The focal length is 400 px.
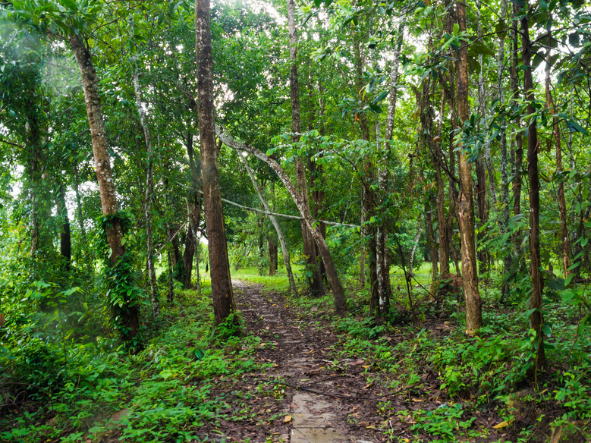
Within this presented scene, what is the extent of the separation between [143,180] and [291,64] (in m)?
5.22

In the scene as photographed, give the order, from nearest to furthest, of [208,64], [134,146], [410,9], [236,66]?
[410,9] < [208,64] < [134,146] < [236,66]

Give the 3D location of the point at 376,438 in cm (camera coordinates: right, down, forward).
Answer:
(79, 211, 404)

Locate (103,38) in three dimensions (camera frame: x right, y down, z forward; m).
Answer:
(-4.44, -4.24, 8.76)

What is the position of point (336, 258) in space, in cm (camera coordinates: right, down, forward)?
(125, 112, 1241)

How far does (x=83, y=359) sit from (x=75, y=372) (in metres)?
0.45

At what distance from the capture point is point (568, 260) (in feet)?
17.6

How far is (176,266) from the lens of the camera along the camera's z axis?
1812 centimetres

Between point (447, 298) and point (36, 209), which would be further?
point (36, 209)

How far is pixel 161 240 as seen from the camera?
35.1 feet

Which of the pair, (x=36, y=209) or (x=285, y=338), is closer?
(x=285, y=338)

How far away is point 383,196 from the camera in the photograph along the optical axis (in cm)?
771

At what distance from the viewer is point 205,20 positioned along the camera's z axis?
7313mm

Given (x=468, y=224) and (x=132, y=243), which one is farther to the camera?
(x=132, y=243)

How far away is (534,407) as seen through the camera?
3.74 meters

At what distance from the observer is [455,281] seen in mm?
8278

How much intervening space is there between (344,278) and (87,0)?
9.51m

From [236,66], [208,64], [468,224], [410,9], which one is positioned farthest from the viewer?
[236,66]

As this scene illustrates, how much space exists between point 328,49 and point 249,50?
30.6 ft

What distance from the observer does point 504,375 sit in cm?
439

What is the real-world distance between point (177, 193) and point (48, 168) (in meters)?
3.99

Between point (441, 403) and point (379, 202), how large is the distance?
3.98m

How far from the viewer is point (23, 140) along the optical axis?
11909mm
